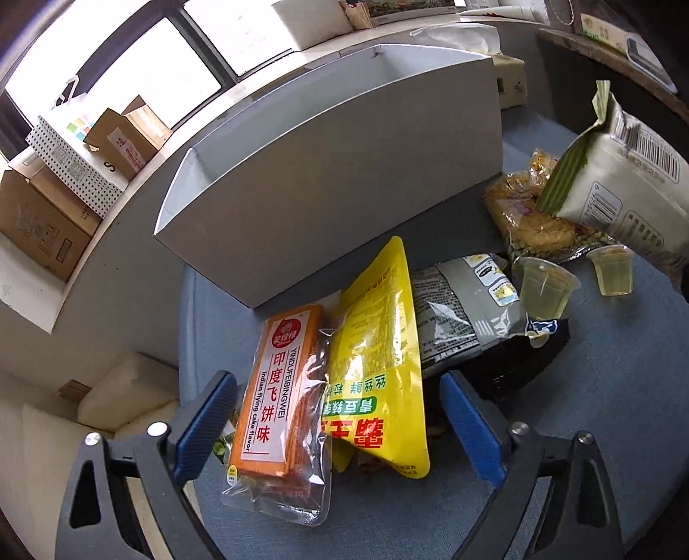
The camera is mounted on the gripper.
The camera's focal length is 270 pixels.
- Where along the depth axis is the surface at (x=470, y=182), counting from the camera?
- 205 mm
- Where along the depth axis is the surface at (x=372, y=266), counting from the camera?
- 169 mm
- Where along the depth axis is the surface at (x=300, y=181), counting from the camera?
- 161 mm
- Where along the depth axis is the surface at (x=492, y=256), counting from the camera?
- 149 mm
